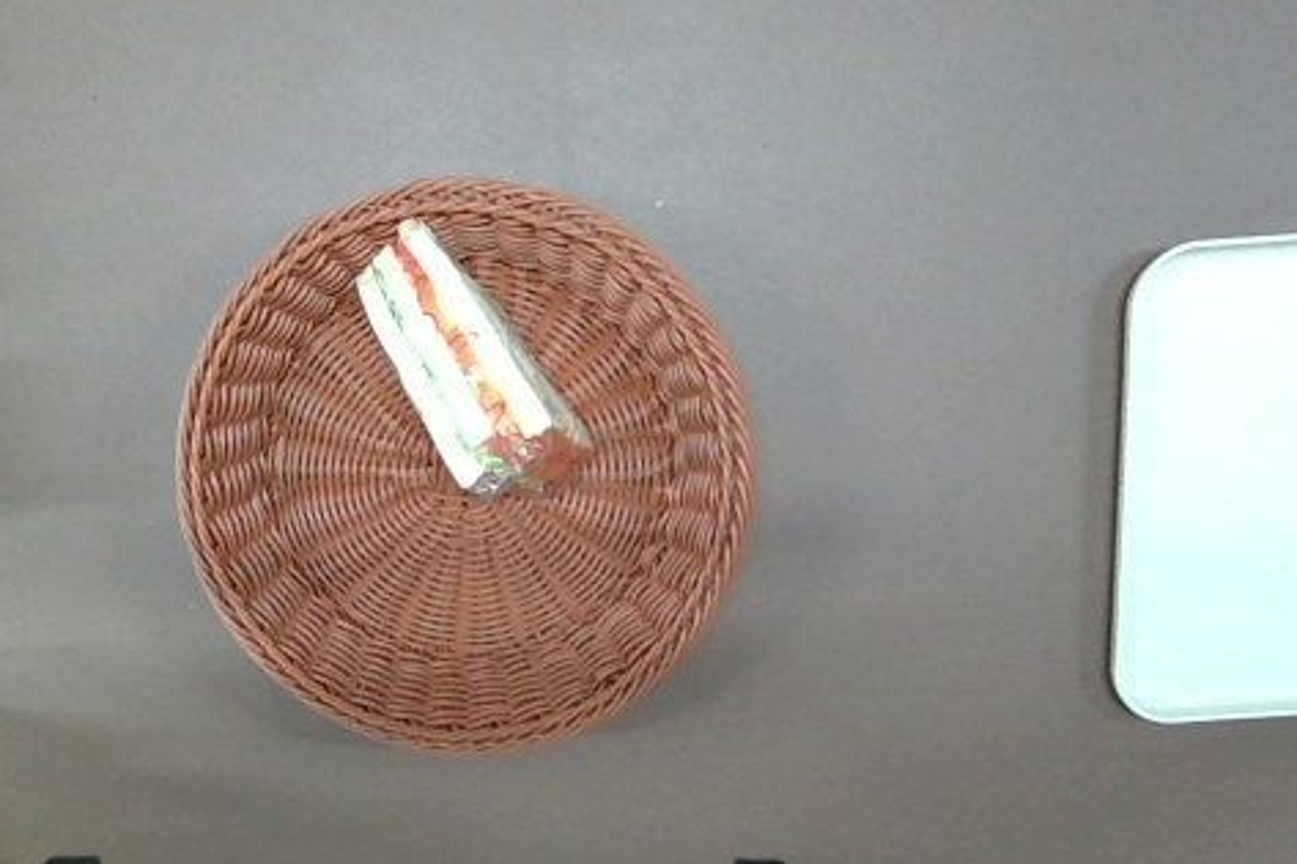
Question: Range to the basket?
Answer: Approximately 58.0 centimeters

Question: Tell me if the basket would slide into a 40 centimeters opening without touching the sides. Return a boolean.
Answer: True

